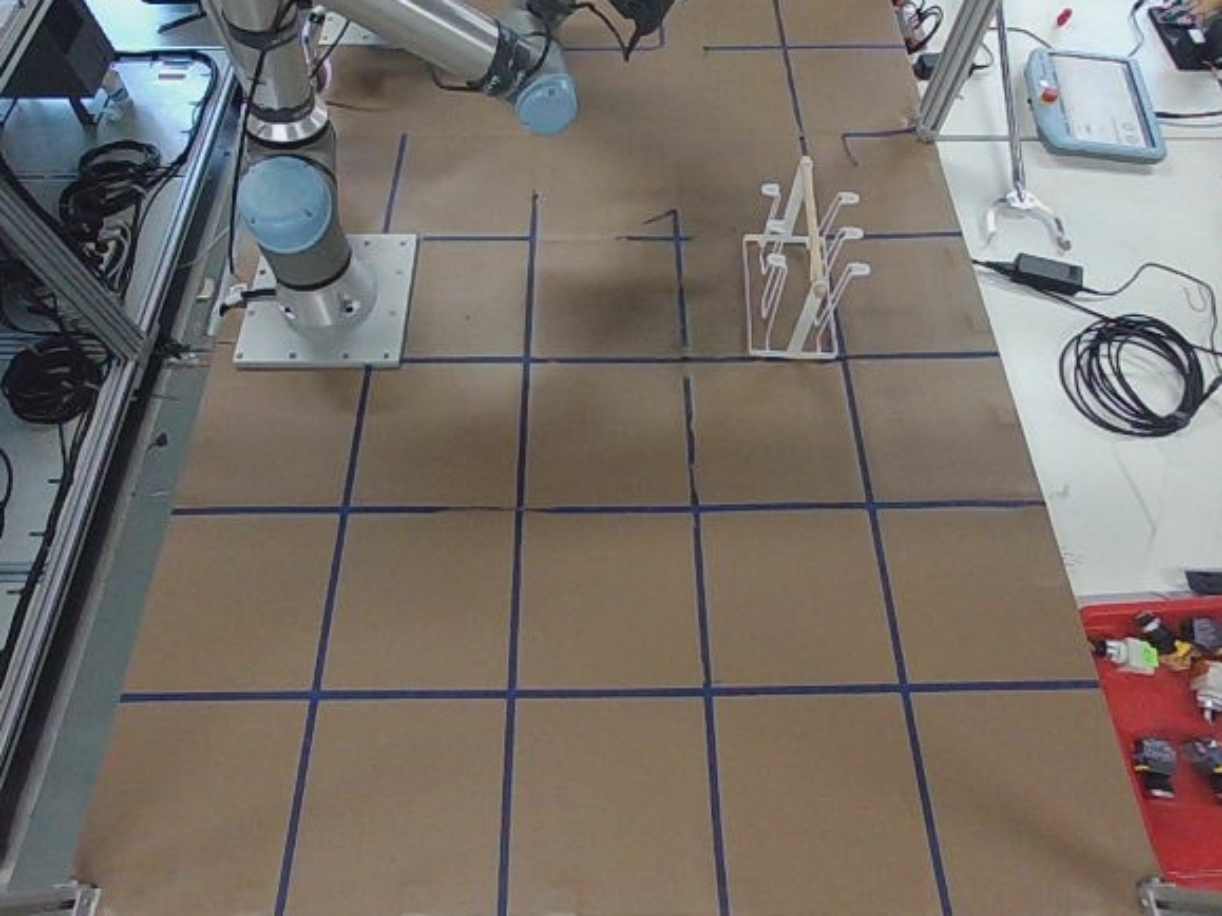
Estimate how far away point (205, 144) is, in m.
2.33
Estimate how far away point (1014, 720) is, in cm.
92.2
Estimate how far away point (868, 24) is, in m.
1.57
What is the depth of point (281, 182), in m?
1.04
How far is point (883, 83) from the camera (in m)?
1.48
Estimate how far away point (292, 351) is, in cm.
118.0
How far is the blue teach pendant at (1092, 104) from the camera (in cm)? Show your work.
Endpoints: (1029, 98), (1155, 111)
Real span ≈ 23.9 cm
Span in the image = √((1155 - 1029)² + (111 - 98)²) = 127 px
Focal length ≈ 780 px
Depth = focal length × real span / span in the image = 780 × 23.9 / 127 = 146.8 cm
